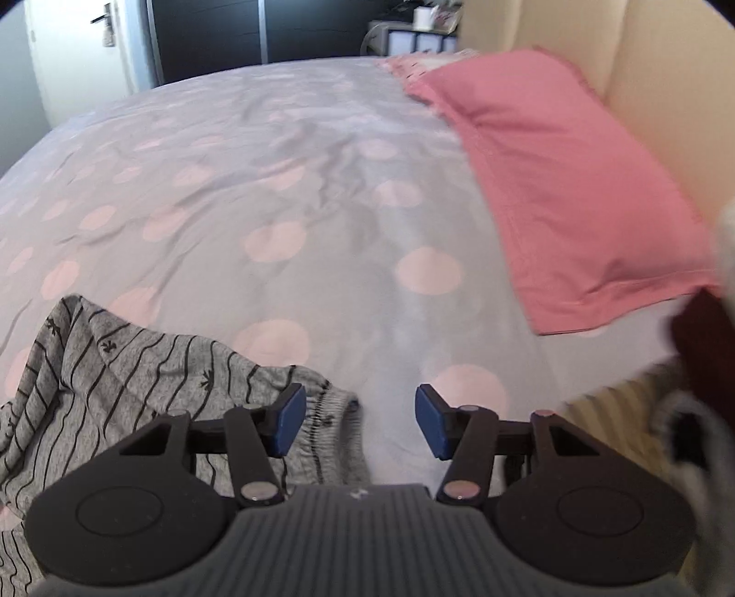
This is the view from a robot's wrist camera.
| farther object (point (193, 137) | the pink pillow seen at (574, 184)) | Point (193, 137). |
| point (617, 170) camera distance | 356 millimetres. |
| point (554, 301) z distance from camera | 331 millimetres. |
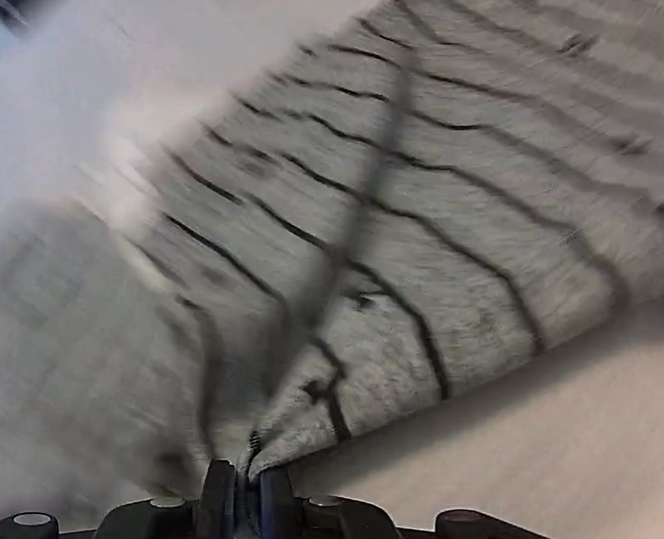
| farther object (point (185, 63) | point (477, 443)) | Point (185, 63). |
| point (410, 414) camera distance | 204 millimetres. |
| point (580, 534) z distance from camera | 157 millimetres. |
